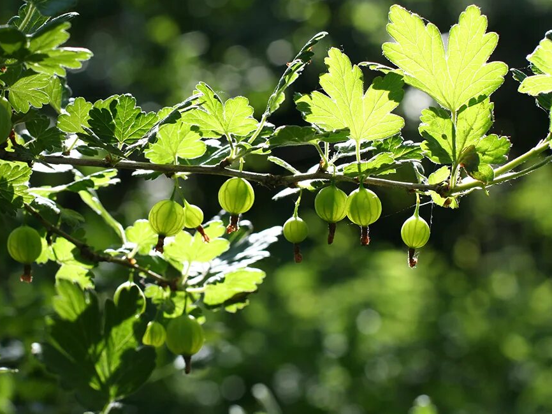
Input: What's the camera's distance to the unripe gooseberry @ (363, 210)? A rough figure will do.
Output: Roughly 359mm.
Input: What's your best estimate of how long the hanging berry @ (415, 234) is? A rough figure will do.
Output: Roughly 25mm.
Input: Please tell me how long the green gooseberry berry @ (331, 207) is. A rough figure will do.
Output: Roughly 20mm.
Input: width of the unripe gooseberry @ (363, 210)? A rough figure will do.
Output: Roughly 12mm.
Input: I need the width of the hanging berry @ (415, 234). A rough figure will do.
Output: Roughly 10mm.
Input: camera to the twig @ (90, 251) distance pls
A rough figure will do.
Output: Roughly 397mm.
Input: Tell me the width of the green lobed leaf @ (95, 347) in the real world. A rough figure will do.
Output: Roughly 38mm.
